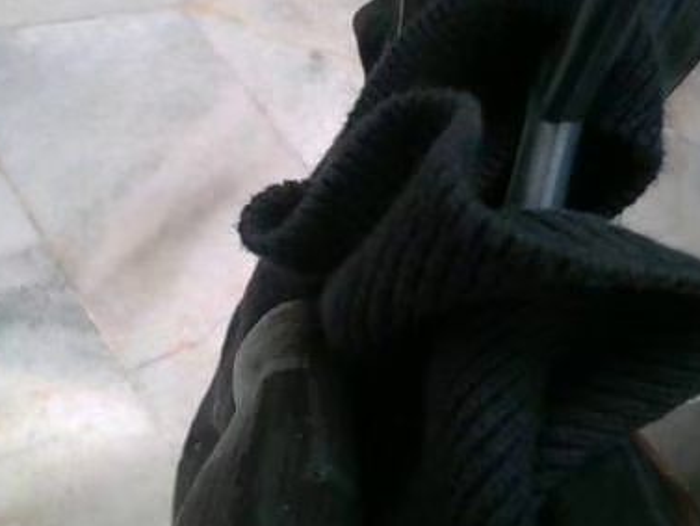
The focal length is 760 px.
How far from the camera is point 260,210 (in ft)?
0.327

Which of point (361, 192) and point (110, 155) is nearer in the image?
point (361, 192)

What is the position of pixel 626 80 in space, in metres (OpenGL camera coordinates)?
(0.025, 0.016, -0.068)

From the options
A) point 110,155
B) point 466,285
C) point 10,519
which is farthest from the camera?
point 110,155

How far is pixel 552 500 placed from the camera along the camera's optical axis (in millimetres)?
60

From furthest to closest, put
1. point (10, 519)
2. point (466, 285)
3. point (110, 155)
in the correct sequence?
point (110, 155) > point (10, 519) > point (466, 285)

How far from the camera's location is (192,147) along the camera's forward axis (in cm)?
94.4

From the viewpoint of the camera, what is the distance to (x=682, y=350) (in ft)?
0.202

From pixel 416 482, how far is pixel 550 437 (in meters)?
0.012

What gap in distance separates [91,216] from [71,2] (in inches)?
13.38

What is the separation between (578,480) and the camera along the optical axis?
0.061m

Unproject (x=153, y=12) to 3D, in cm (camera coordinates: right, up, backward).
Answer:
(-27.0, 34.5, -103.7)

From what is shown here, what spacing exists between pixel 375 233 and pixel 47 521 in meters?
0.743

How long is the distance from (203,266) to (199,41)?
347mm

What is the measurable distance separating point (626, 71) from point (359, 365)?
0.118 feet

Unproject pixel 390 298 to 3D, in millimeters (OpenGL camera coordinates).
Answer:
(4, -3, -64)

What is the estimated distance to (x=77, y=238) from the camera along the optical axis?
0.854m

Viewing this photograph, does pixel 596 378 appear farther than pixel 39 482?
No

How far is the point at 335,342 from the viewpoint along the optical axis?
2.81 inches

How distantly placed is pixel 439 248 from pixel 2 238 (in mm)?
872

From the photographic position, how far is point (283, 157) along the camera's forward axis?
0.963 metres

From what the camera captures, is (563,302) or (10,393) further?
(10,393)

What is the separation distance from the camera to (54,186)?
881mm
